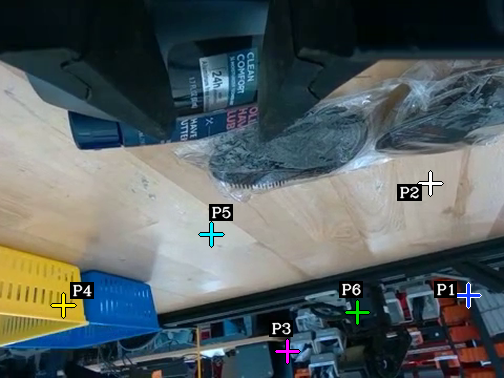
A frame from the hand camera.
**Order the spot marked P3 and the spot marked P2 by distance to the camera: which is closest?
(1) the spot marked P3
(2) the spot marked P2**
2

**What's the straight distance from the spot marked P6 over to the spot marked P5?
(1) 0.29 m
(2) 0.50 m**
1

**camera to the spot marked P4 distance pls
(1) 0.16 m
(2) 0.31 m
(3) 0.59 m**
2

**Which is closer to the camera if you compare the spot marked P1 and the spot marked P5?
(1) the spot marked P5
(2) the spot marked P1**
1

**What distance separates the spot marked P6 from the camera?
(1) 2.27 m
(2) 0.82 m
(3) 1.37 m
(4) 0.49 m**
4

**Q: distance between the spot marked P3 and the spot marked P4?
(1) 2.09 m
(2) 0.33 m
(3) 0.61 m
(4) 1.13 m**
1

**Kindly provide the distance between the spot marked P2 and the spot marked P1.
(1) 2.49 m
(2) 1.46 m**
1

